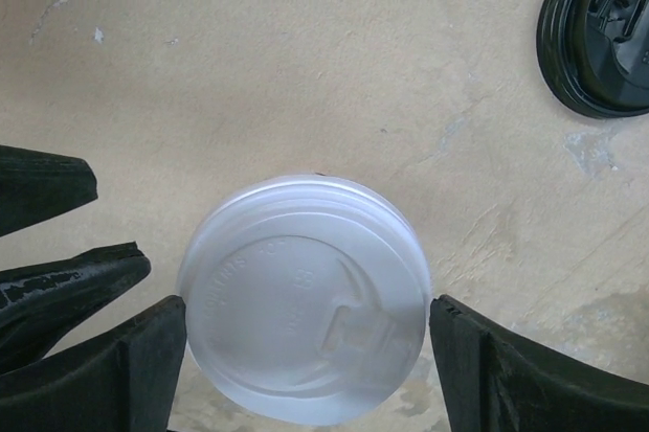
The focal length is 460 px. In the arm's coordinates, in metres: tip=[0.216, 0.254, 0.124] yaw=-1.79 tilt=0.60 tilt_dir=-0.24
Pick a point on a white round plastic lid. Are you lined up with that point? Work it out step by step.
White round plastic lid: pixel (306, 279)
Going straight down, the gripper lands at: (308, 304)
Error right in the picture ~ 0.000 m
Error up in the picture ~ 0.011 m
Picture right, in the arm's axes = (cos(yaw), sin(yaw)) = (cos(-1.79), sin(-1.79)) = (-0.217, -0.976)
Picture up, in the arm's axes = (-sin(yaw), cos(yaw)) = (0.976, -0.217)
Move = error right * picture right + error up * picture up = 0.000 * (-0.217, -0.976) + 0.011 * (0.976, -0.217) = (0.011, -0.002) m
New position = tip + move = (0.216, 0.254) + (0.011, -0.002) = (0.227, 0.252) m
Length of the move = sqrt(0.011**2 + (-0.002)**2) = 0.011 m
Lined up (within 0.02 m)? 0.011 < 0.02, so yes
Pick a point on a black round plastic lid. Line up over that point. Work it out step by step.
Black round plastic lid: pixel (629, 51)
Going straight down, the gripper lands at: (308, 304)
Error right in the picture ~ 0.155 m
Error up in the picture ~ 0.089 m
Picture right, in the arm's axes = (cos(yaw), sin(yaw)) = (cos(-1.79), sin(-1.79)) = (-0.217, -0.976)
Picture up, in the arm's axes = (-sin(yaw), cos(yaw)) = (0.976, -0.217)
Move = error right * picture right + error up * picture up = 0.155 * (-0.217, -0.976) + 0.089 * (0.976, -0.217) = (0.053, -0.171) m
New position = tip + move = (0.216, 0.254) + (0.053, -0.171) = (0.269, 0.083) m
Length of the move = sqrt(0.053**2 + (-0.171)**2) = 0.179 m
Lined up already (within 0.02 m)? 0.179 >= 0.02, so no
